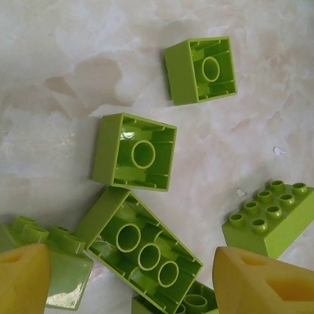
* **end effector approach distance the long lime green brick near (138, 248) (cm):** 3.4
* **the long lime green brick near (138, 248) lateral position vs fingertips (cm; count right as positive):** 0.3
